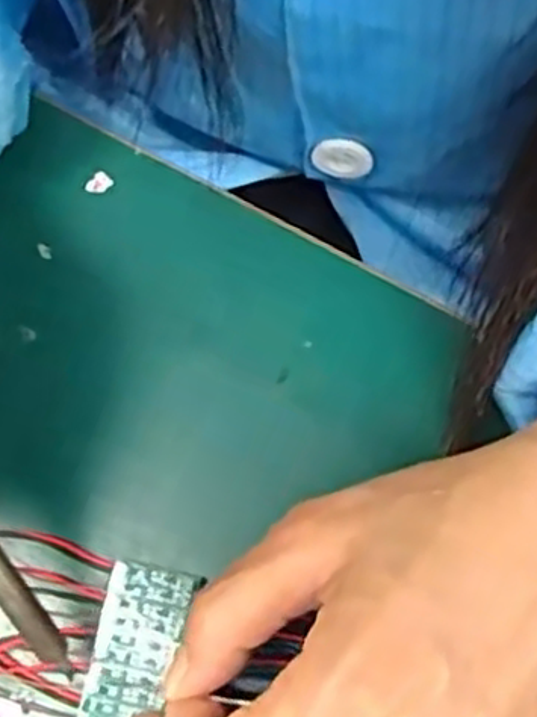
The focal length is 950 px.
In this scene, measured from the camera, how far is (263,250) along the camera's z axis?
315 mm

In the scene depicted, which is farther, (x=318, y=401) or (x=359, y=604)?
(x=318, y=401)

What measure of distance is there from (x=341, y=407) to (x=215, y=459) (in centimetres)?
4.2

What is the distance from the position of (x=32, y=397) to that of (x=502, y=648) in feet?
0.531

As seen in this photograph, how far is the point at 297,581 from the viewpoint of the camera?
0.762 ft

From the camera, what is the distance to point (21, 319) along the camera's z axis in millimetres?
305

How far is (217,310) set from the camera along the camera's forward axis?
310 mm

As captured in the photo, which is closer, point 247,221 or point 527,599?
point 527,599

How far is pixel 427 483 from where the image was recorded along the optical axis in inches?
9.24

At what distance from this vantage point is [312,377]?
0.295 metres

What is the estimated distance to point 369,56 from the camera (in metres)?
0.245

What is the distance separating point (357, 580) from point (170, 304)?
0.126m

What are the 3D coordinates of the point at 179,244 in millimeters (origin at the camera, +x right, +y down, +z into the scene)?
(-29, -38, 318)

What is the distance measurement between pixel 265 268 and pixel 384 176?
0.052 metres

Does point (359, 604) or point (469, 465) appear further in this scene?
point (469, 465)

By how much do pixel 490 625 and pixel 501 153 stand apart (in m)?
0.137

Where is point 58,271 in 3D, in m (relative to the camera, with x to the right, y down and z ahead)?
(-0.068, -0.028, 0.312)

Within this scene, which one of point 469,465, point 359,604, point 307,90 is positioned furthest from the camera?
point 307,90

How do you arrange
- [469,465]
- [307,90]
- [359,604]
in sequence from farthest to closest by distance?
1. [307,90]
2. [469,465]
3. [359,604]

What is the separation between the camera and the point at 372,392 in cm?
28.7

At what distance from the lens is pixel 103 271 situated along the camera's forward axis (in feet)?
1.032

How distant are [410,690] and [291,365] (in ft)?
0.396

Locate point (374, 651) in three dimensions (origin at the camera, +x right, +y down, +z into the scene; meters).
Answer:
(0.023, 0.063, 0.204)
